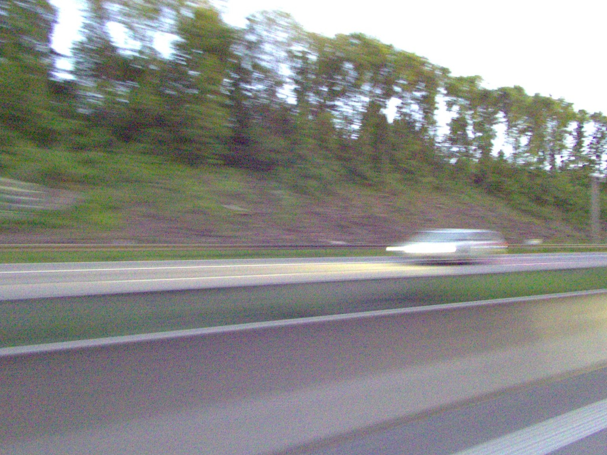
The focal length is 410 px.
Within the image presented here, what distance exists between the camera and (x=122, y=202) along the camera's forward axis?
33.9m

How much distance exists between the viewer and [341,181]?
193ft

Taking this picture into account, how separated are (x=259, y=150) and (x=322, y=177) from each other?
10.2 metres

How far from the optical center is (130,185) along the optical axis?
35.8m

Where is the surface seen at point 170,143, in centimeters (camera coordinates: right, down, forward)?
(-1693, -1019, 5185)

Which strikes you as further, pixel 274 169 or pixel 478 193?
pixel 478 193

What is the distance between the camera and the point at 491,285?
5.27 metres

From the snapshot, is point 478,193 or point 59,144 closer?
point 59,144

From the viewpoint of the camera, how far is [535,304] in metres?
4.43

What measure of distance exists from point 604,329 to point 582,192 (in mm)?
91434

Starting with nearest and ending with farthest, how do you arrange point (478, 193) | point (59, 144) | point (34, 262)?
point (34, 262), point (59, 144), point (478, 193)

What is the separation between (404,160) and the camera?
213ft

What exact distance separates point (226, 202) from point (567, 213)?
65.4 metres

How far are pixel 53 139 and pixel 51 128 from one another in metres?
2.05

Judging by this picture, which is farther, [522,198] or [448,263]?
[522,198]

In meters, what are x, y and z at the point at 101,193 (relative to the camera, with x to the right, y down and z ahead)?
(-16.98, -2.73, 34.20)

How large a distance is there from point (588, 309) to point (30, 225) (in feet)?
99.6

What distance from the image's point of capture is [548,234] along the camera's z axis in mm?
57590

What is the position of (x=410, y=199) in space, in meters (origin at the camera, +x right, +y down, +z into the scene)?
(14.85, -3.73, 56.73)

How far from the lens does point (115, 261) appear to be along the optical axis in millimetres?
18373

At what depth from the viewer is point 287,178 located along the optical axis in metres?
48.3

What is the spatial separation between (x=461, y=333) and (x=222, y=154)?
51.6 meters

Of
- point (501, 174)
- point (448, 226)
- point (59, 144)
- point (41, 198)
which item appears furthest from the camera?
point (501, 174)
